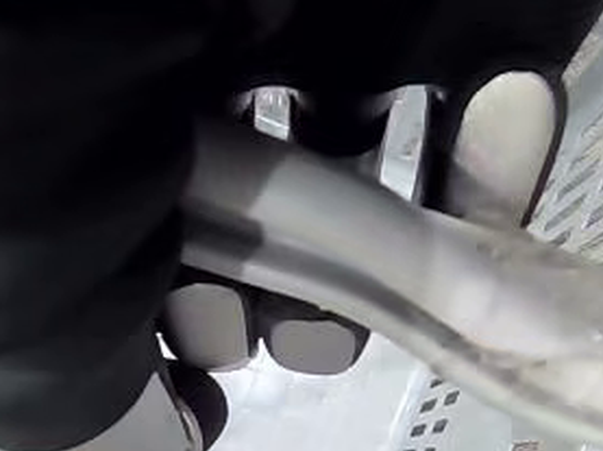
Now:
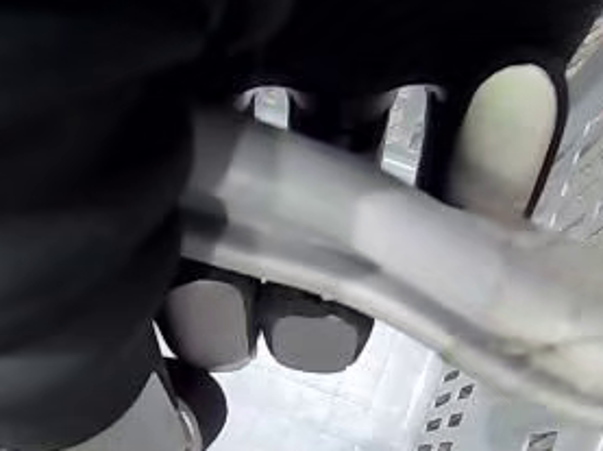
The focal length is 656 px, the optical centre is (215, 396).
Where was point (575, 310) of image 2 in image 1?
moved
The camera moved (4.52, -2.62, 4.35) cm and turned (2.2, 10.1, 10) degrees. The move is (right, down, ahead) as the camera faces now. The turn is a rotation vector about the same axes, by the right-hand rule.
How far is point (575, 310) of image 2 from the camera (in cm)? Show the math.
In image 1: it moved, so can't triangulate
Depth ≈ 6.7 cm
